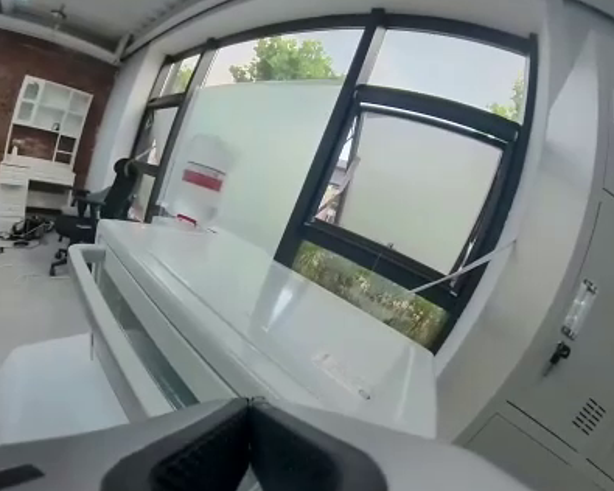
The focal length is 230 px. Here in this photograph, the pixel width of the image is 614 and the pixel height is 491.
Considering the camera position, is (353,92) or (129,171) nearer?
(353,92)

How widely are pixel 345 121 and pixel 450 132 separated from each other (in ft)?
1.838

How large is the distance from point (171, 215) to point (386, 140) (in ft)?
4.144

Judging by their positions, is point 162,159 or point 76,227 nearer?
point 76,227

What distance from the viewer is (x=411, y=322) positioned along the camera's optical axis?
3.784 feet

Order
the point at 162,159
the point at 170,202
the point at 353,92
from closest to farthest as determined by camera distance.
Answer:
the point at 170,202 < the point at 353,92 < the point at 162,159

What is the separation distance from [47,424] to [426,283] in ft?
4.252

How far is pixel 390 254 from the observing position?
1172 millimetres

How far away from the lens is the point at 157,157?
227.5 centimetres

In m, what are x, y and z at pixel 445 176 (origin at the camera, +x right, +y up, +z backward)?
(0.734, 0.373, -1.215)

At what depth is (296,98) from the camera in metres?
1.558

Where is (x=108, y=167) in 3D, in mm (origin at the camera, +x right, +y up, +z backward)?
(-2362, 1087, -2233)

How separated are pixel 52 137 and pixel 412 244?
171.16 inches

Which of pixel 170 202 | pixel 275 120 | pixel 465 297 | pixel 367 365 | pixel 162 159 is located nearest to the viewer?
pixel 367 365

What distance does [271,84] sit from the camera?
1.666 meters

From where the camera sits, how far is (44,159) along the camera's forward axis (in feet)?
6.528

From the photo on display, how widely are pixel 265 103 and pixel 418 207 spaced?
4.257ft

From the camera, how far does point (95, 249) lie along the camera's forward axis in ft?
0.611

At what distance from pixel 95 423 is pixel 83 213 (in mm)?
2458

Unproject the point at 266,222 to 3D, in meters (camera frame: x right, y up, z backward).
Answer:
(-0.263, 0.153, -1.559)

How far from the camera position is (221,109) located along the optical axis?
1879 mm

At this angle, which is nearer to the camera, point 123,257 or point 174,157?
point 123,257

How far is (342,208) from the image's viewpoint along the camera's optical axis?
1.505m
